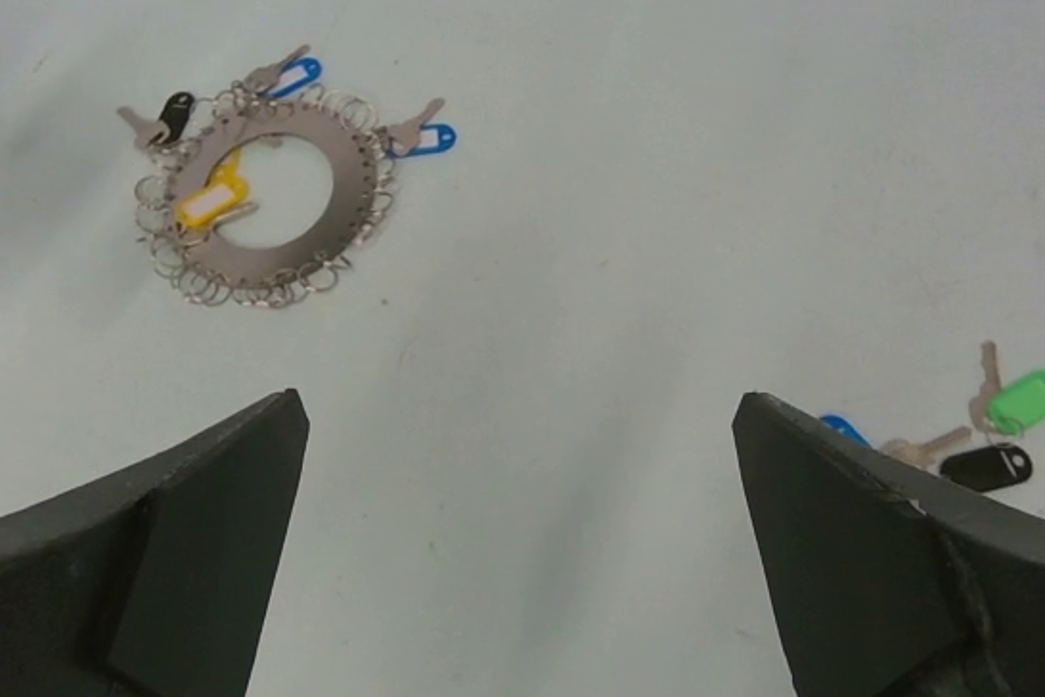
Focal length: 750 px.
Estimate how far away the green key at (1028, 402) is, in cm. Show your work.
Actual span ≈ 2.4 cm
Edge pixels: (1015, 381), (1041, 421)
Apparent span = sqrt((1041 - 1015)^2 + (421 - 381)^2) = 48 px
Depth = focal length * actual span / apparent span = 750 * 2.4 / 48 = 37.5 cm
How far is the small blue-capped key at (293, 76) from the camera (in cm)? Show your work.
Actual span ≈ 3.6 cm
Edge pixels: (273, 87), (320, 63)
Apparent span = sqrt((320 - 273)^2 + (87 - 63)^2) = 53 px
Depth = focal length * actual span / apparent span = 750 * 3.6 / 53 = 50.9 cm
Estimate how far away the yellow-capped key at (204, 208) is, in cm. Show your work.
Actual span ≈ 4.7 cm
Edge pixels: (186, 226), (239, 176)
Apparent span = sqrt((239 - 186)^2 + (226 - 176)^2) = 73 px
Depth = focal length * actual span / apparent span = 750 * 4.7 / 73 = 48.3 cm
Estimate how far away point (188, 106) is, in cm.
51.9
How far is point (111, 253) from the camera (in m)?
0.477
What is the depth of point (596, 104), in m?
0.499
